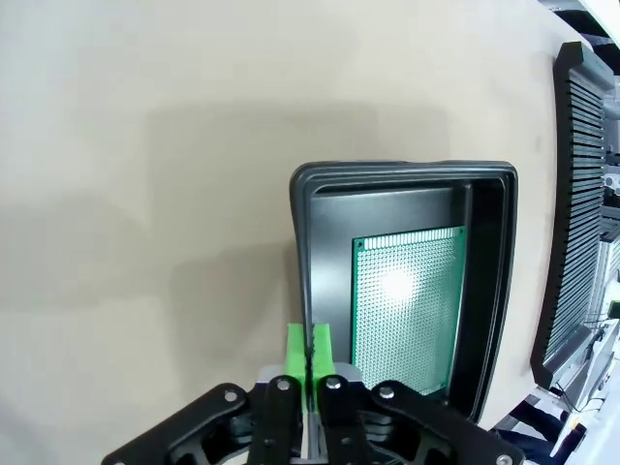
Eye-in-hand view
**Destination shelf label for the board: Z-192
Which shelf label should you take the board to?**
Shelf Z-192

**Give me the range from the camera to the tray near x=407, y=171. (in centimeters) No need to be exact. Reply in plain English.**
Approximately 14 cm.

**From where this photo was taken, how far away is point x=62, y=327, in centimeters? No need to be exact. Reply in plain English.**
14 cm, roughly.

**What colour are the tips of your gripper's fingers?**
The fingertips are bright green.

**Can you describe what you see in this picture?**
My gripper is at the edge of a black tray holding a green perforated board on a pale tabletop, with a black ribbed rack off to the right.

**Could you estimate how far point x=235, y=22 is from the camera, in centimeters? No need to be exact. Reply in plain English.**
Around 16 cm.

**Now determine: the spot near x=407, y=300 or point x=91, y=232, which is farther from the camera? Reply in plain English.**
Probably the spot near x=407, y=300.

